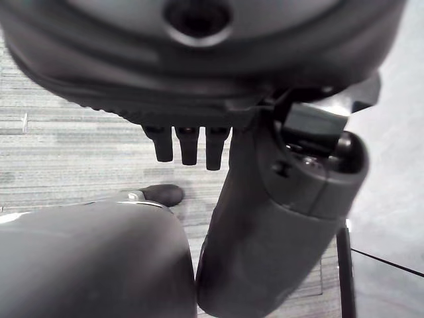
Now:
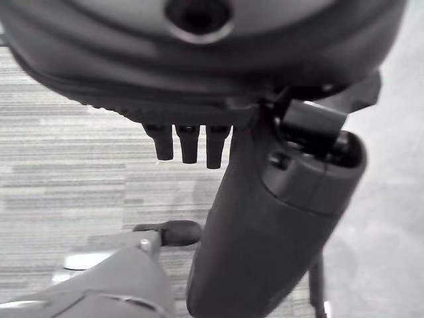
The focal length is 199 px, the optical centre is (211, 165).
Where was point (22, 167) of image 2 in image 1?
out of view
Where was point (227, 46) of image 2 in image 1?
on the gripper
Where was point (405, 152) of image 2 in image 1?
hidden
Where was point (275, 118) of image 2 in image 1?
on the gripper
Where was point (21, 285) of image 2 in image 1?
out of view
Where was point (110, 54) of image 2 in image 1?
on the gripper
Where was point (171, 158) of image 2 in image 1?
on the gripper
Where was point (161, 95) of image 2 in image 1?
on the gripper
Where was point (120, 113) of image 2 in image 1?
on the gripper
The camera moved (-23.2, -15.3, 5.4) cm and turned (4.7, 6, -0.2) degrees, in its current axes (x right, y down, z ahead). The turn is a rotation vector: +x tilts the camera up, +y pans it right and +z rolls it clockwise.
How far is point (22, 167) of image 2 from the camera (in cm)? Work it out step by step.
In image 1: out of view, so can't triangulate
Estimated depth ≈ 35.5 cm
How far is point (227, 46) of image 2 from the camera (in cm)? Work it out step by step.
In image 1: it moves with the camera, so can't triangulate
Estimated depth ≈ 4.3 cm
